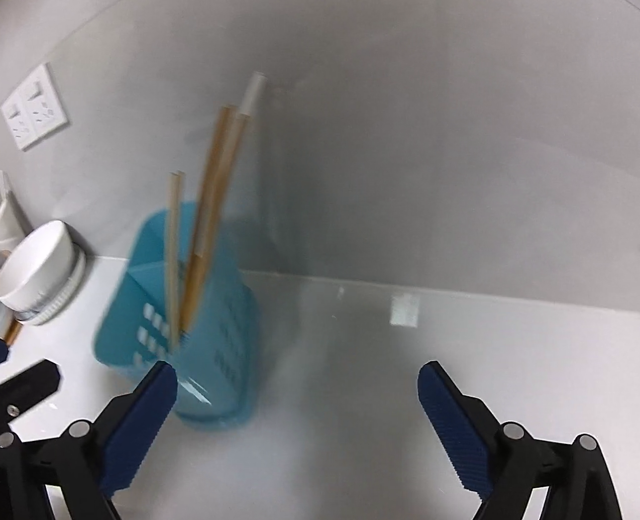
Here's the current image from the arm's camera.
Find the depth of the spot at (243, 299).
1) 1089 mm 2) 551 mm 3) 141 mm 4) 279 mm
4
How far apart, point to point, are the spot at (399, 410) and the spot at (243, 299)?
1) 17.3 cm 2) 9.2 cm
1
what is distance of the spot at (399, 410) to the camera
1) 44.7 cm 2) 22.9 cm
2
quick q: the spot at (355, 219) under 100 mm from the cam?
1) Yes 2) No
2
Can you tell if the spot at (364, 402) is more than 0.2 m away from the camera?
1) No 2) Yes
2
